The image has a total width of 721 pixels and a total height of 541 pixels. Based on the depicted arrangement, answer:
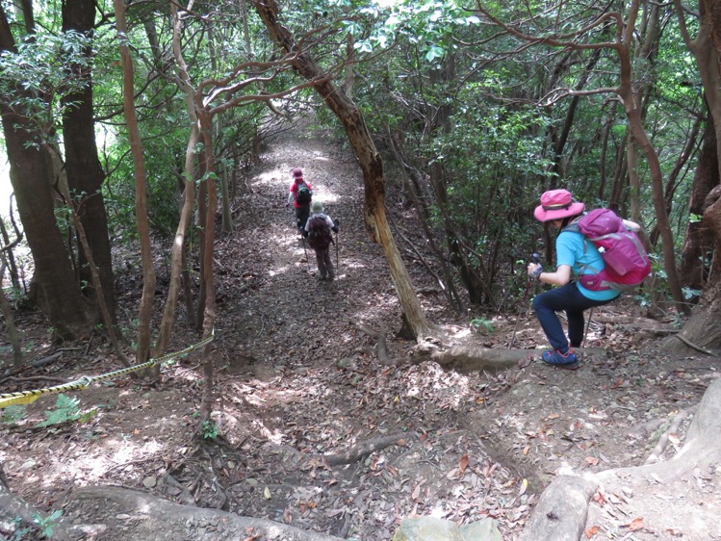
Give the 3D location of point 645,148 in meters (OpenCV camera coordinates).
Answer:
(3.17, -1.35, 4.97)

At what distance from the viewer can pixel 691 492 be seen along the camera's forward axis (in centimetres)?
280

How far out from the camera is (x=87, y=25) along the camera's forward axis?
703cm

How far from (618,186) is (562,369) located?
22.4 feet

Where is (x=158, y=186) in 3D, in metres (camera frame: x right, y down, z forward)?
(-4.67, -1.95, 10.53)

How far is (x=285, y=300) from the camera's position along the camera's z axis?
33.6 feet

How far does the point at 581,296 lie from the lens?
4.15m

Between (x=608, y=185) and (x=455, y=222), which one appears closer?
(x=455, y=222)

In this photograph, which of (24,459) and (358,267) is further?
(358,267)

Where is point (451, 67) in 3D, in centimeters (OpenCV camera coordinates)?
(177, -393, 871)

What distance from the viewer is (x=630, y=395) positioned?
13.4 feet

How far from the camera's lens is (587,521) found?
274 centimetres

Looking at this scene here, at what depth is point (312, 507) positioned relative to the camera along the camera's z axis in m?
4.24

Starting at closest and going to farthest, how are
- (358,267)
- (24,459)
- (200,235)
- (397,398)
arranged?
(24,459), (397,398), (200,235), (358,267)

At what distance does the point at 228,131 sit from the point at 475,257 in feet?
21.5

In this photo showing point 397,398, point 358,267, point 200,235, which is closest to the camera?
point 397,398

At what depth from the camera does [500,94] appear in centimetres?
772

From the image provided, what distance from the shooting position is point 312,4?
488 centimetres

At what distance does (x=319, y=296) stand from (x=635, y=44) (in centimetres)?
818

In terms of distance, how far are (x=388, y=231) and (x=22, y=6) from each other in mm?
6797

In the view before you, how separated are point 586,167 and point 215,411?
11.6 m

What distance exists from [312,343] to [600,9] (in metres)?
7.18

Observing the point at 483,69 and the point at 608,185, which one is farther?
the point at 608,185
